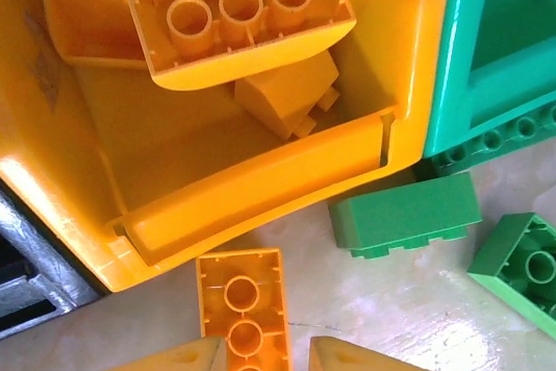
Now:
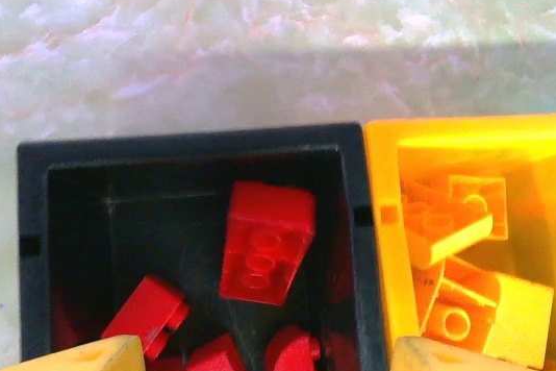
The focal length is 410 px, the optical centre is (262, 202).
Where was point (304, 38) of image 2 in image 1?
out of view
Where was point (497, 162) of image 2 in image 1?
out of view
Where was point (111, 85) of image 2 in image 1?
out of view
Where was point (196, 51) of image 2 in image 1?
out of view
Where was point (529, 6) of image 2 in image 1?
out of view
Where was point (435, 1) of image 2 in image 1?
out of view
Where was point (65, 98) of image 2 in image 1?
out of view
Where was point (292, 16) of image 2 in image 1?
out of view
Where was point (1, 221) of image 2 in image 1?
out of view
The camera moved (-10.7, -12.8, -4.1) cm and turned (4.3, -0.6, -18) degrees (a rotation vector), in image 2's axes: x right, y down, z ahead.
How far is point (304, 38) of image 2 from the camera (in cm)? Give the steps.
Same point in image 1: out of view, so can't triangulate
Estimated depth ≈ 23.7 cm
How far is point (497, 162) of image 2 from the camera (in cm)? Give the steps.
Same point in image 1: out of view, so can't triangulate
Estimated depth ≈ 19.3 cm
